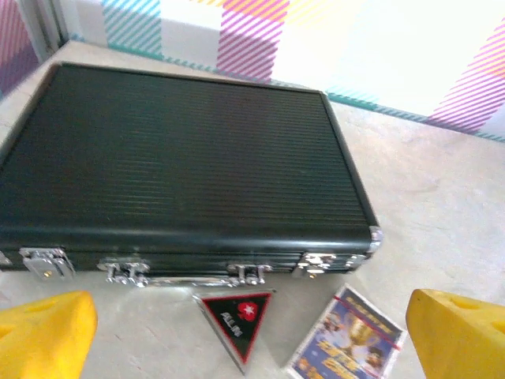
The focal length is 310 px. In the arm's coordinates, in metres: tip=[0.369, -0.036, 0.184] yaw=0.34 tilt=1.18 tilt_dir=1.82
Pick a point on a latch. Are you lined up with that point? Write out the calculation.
Latch: pixel (50, 264)
Where the gripper would land if it went straight down: (214, 372)
Offset right in the picture ≈ -0.114 m
Offset up in the picture ≈ 0.067 m
Picture right, in the arm's axes = (cos(yaw), sin(yaw)) = (cos(0.34), sin(0.34)) = (0.943, 0.333)
Picture up, in the arm's axes = (-sin(yaw), cos(yaw)) = (-0.333, 0.943)
Move = offset right * picture right + offset up * picture up = -0.114 * (0.943, 0.333) + 0.067 * (-0.333, 0.943) = (-0.130, 0.025) m
Target = tip + move = (0.369, -0.036) + (-0.130, 0.025) = (0.239, -0.011) m
Distance to move = sqrt((-0.130)^2 + 0.025^2) = 0.132 m
Lined up (within 0.02 m)? 0.132 >= 0.02, so no
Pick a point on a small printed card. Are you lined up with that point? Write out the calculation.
Small printed card: pixel (353, 343)
Where the gripper would land if it went straight down: (214, 372)
Offset right in the picture ≈ 0.109 m
Offset up in the picture ≈ 0.032 m
Picture right, in the arm's axes = (cos(yaw), sin(yaw)) = (cos(0.34), sin(0.34)) = (0.943, 0.333)
Picture up, in the arm's axes = (-sin(yaw), cos(yaw)) = (-0.333, 0.943)
Move = offset right * picture right + offset up * picture up = 0.109 * (0.943, 0.333) + 0.032 * (-0.333, 0.943) = (0.092, 0.066) m
Target = tip + move = (0.369, -0.036) + (0.092, 0.066) = (0.461, 0.030) m
Distance to move = sqrt(0.092^2 + 0.066^2) = 0.113 m
Lined up (within 0.02 m)? 0.113 >= 0.02, so no
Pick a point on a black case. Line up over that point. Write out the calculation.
Black case: pixel (192, 177)
Where the gripper would land if it went straight down: (214, 372)
Offset right in the picture ≈ -0.027 m
Offset up in the picture ≈ 0.135 m
Picture right, in the arm's axes = (cos(yaw), sin(yaw)) = (cos(0.34), sin(0.34)) = (0.943, 0.333)
Picture up, in the arm's axes = (-sin(yaw), cos(yaw)) = (-0.333, 0.943)
Move = offset right * picture right + offset up * picture up = -0.027 * (0.943, 0.333) + 0.135 * (-0.333, 0.943) = (-0.070, 0.118) m
Target = tip + move = (0.369, -0.036) + (-0.070, 0.118) = (0.299, 0.082) m
Distance to move = sqrt((-0.070)^2 + 0.118^2) = 0.137 m
Lined up before the move (within 0.02 m)? 0.137 >= 0.02, so no
